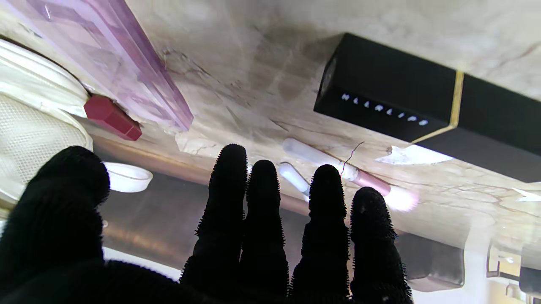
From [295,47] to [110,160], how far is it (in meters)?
0.61

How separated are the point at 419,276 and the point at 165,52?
668 millimetres

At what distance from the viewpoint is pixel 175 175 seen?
0.55 meters

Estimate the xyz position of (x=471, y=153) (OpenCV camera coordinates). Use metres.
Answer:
(0.068, -0.002, 0.075)

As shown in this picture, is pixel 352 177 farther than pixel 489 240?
No

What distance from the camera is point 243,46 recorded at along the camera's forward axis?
87 mm

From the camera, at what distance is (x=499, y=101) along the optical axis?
6.7 cm

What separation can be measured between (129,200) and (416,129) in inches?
22.67

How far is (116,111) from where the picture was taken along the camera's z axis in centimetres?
22.1

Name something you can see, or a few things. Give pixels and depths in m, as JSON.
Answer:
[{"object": "black box", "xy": [422, 106], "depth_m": 0.065}]

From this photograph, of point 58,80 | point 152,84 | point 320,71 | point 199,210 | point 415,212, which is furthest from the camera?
point 199,210

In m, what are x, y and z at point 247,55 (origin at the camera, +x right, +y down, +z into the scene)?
(-0.007, -0.041, 0.091)

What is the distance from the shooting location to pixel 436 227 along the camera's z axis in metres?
0.36

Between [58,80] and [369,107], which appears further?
[58,80]

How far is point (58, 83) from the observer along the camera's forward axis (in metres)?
0.18

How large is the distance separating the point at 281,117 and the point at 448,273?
65.2cm

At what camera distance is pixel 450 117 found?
65 millimetres

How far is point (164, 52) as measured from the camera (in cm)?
10.7
